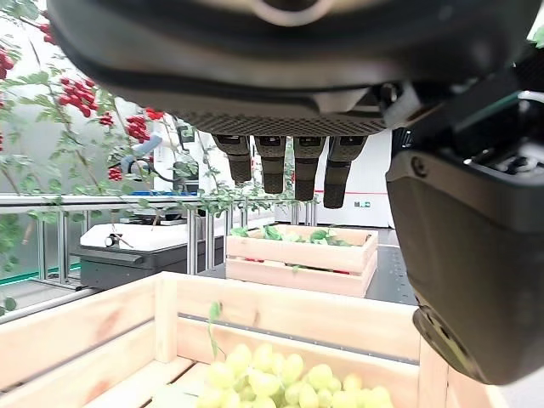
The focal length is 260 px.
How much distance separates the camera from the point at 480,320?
7.5 cm

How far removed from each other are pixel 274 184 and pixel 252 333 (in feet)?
0.91

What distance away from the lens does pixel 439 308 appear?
8.2 centimetres

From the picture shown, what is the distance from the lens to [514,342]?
0.07 metres

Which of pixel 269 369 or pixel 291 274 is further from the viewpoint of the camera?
pixel 291 274

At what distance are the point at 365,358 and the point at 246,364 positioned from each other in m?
0.14

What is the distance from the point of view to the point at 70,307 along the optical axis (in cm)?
30.2

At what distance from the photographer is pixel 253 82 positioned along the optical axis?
0.172 feet

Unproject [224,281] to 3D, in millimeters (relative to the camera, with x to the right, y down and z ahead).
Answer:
(-93, 108, 400)

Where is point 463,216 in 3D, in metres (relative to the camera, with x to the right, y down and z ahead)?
(0.042, 0.001, 0.060)

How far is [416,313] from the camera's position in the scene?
0.10m

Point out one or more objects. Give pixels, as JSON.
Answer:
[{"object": "green grapes", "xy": [289, 381]}]

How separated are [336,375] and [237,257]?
50.7cm

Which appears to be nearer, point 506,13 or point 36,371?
point 506,13

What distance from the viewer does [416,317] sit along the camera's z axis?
3.94 inches

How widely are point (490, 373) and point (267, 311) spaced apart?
1.017 ft

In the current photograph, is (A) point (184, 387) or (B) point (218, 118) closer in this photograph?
(B) point (218, 118)

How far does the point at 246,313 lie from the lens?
0.38 metres
